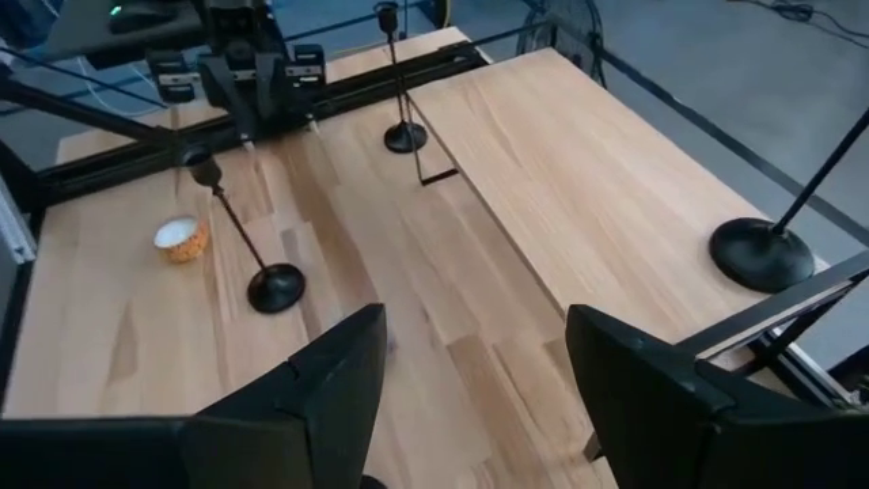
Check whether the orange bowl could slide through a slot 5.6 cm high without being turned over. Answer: yep
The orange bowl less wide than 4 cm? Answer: nope
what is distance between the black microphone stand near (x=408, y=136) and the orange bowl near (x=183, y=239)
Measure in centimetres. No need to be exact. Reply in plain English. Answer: I get 35 cm.
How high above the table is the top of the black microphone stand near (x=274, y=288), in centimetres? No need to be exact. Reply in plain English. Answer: It reaches 21 cm.
